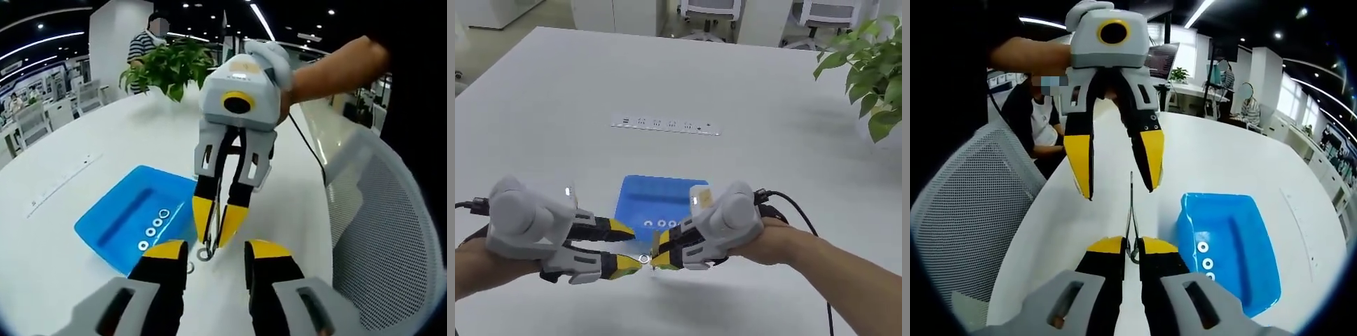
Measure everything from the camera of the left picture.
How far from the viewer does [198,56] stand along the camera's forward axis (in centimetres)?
59.2

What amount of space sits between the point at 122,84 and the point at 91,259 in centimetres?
67.9

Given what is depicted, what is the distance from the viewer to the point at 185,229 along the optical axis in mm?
243

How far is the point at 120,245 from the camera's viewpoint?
19.9 cm

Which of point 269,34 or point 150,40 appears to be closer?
point 150,40

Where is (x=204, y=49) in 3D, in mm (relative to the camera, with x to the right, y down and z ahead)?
(-76, -520, 611)

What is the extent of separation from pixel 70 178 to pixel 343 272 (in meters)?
0.606

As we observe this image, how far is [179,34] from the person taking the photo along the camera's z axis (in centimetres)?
384.7

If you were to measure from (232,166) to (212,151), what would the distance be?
21.5cm

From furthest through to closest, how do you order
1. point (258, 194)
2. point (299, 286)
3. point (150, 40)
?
point (150, 40)
point (258, 194)
point (299, 286)

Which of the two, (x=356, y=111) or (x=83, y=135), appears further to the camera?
(x=356, y=111)

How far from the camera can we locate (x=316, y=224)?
255 mm

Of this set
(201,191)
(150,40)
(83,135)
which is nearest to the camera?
(201,191)

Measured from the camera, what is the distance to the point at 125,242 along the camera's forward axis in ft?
0.672

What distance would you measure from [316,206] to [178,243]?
28.3 centimetres

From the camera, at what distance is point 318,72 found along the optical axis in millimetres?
205

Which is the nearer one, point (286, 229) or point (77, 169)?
point (286, 229)

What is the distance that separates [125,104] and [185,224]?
98.5 centimetres

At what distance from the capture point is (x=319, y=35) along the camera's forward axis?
11.575 feet

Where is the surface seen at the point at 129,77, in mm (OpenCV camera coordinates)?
(-370, -362, 533)

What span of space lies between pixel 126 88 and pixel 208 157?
0.588m

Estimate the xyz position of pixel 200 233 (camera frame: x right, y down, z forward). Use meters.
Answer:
(-0.022, 0.066, 0.160)

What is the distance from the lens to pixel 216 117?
0.166m
